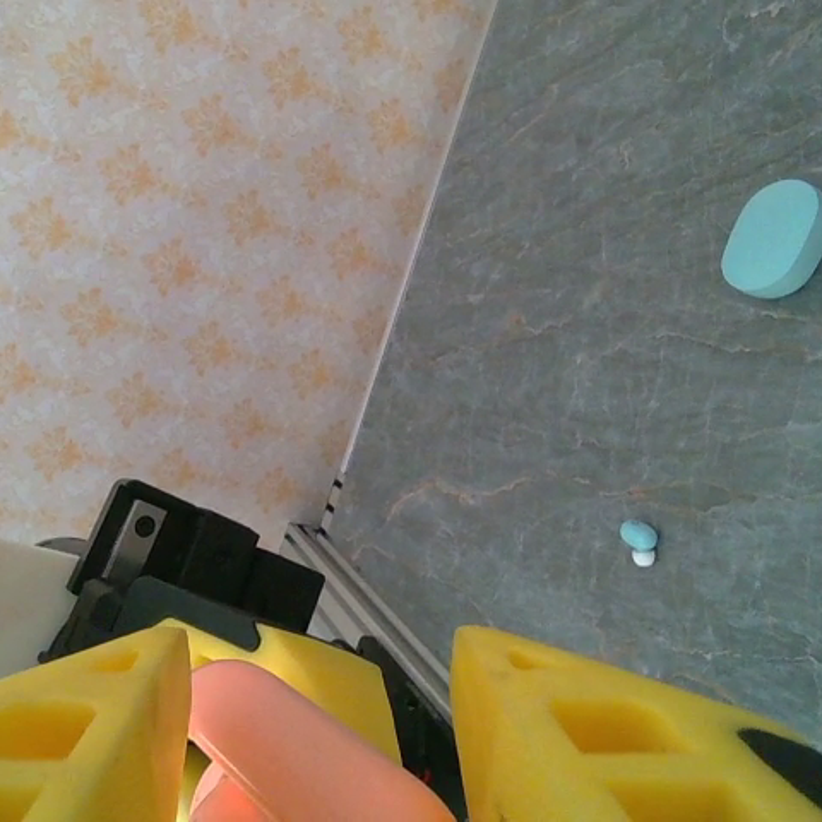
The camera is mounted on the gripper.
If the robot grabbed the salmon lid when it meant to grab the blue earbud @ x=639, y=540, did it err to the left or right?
Left
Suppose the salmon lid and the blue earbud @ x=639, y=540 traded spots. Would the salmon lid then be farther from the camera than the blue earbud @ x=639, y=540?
Yes
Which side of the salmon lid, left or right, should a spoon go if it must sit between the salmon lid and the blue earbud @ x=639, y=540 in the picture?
Right
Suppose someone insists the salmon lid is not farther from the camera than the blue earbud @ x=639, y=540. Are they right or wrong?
Right
